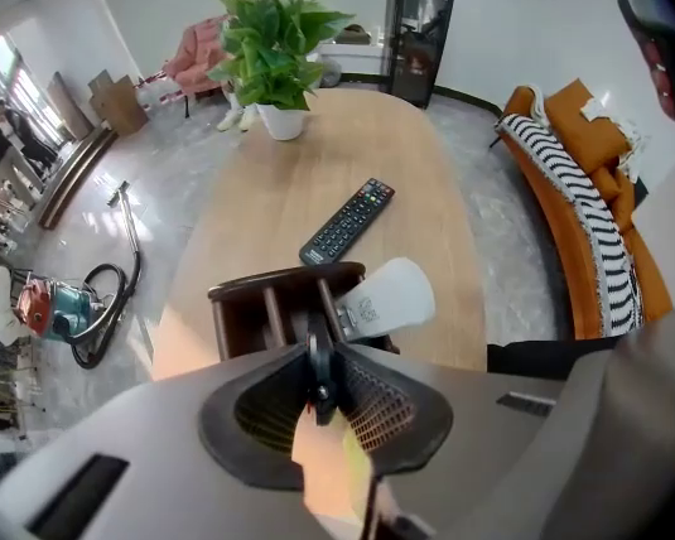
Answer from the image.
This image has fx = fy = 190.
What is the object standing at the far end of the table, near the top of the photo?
It's a leafy green potted plant.
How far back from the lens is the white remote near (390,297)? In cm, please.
14.8 centimetres.
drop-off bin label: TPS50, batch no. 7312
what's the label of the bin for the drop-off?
TPS50
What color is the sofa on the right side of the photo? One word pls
Orange
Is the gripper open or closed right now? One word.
Closed
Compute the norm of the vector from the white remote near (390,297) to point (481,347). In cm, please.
21.9 centimetres.
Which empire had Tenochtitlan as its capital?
Tenochtitlan was the capital of the Aztec Empire.
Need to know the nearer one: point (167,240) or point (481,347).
Point (481,347).
